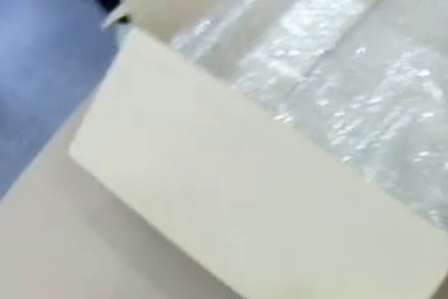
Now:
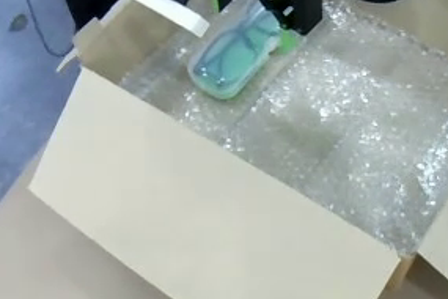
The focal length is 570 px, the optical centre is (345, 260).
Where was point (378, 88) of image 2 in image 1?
[441, 64]
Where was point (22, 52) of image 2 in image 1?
[58, 7]
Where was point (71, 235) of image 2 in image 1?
[109, 199]
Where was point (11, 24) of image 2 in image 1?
out of view
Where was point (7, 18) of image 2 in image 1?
out of view
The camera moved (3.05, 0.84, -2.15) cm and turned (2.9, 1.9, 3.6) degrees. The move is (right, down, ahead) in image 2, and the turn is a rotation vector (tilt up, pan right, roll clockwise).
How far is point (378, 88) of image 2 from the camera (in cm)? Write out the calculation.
Same point in image 1: (441, 64)
Lens distortion: too large to triangulate
Depth by eye ≈ 57.0 cm
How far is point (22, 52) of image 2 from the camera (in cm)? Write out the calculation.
Same point in image 1: (58, 7)
Lens distortion: too large to triangulate
Depth by eye ≈ 163.7 cm
